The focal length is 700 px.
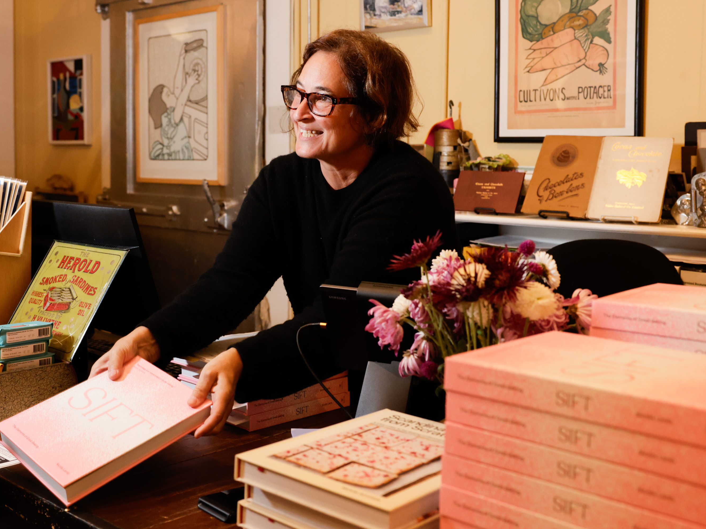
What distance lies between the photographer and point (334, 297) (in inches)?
41.6

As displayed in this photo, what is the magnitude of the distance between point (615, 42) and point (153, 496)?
93.6 inches

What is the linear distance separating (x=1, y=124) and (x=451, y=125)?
326 cm

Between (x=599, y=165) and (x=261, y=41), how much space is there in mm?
1892

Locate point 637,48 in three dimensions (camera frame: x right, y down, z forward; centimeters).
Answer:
(105, -80, 259)

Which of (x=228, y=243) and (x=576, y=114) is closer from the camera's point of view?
(x=228, y=243)

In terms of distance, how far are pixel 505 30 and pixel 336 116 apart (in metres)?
1.68

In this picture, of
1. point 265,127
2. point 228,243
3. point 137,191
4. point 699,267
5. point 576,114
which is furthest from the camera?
point 137,191

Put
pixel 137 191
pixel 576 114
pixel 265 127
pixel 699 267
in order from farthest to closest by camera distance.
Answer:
pixel 137 191 > pixel 265 127 > pixel 576 114 > pixel 699 267

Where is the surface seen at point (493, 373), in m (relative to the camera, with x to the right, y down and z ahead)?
(0.12, 0.10, 0.62)

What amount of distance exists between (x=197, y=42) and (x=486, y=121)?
1.74 meters

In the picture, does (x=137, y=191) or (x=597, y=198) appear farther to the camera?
(x=137, y=191)

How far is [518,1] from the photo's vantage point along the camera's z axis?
287cm

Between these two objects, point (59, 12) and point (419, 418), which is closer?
point (419, 418)

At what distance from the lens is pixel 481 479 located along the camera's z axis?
64cm

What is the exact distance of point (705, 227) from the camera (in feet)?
7.31

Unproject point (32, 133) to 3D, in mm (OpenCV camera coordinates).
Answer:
(-2240, -918, 4874)

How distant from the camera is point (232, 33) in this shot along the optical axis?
12.0 ft

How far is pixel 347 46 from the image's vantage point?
5.01 ft

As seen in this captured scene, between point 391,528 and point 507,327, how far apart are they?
288 mm

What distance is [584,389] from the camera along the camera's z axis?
0.57 m

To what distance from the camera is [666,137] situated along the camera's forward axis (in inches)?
99.2

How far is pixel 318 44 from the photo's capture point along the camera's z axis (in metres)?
1.58
